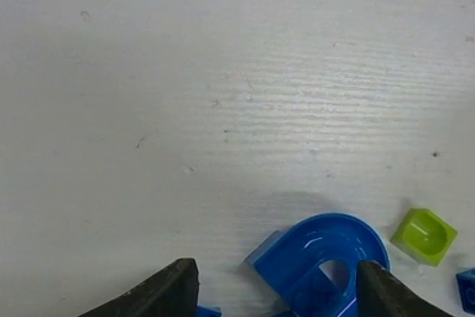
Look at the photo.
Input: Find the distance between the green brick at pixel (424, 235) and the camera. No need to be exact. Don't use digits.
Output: Eighteen centimetres.
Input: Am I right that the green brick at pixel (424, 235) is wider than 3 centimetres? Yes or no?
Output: No.
